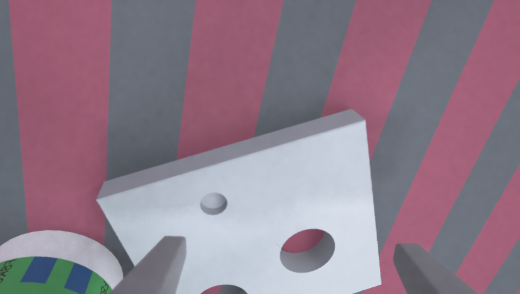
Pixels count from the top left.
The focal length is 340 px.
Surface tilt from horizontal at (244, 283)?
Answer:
0°.
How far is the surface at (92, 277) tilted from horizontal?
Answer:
90°.
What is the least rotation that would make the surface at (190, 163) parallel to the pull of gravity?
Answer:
0°.
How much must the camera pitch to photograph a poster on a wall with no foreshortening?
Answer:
62°.
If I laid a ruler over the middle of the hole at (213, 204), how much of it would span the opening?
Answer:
0.01 metres.
